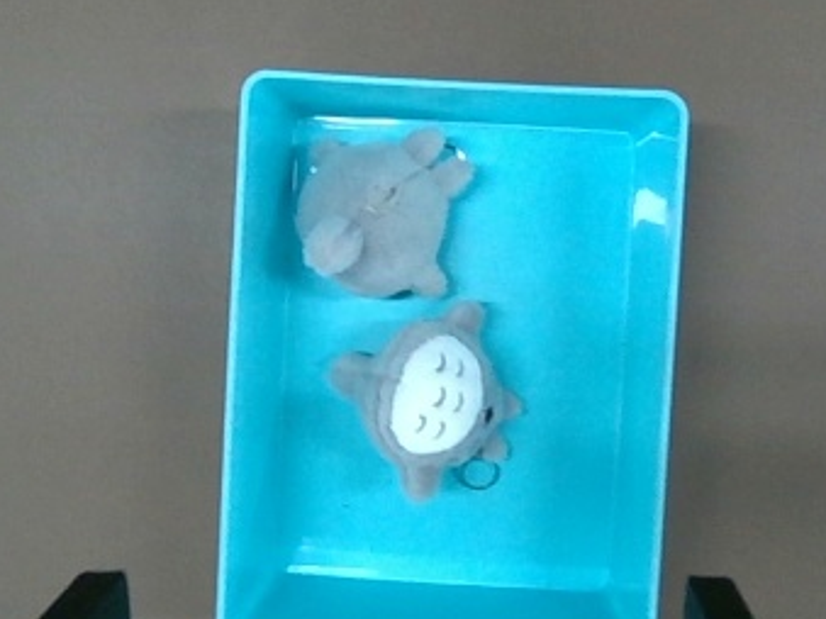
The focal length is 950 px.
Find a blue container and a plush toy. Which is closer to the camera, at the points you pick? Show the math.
Blue container: at (525, 573), depth ≈ 61.6 cm
Plush toy: at (374, 203), depth ≈ 54.3 cm
Compare the depths: 54.3 < 61.6
Closer to the camera: plush toy
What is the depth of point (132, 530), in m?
0.61
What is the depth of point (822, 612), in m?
0.61
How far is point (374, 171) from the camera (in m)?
0.55
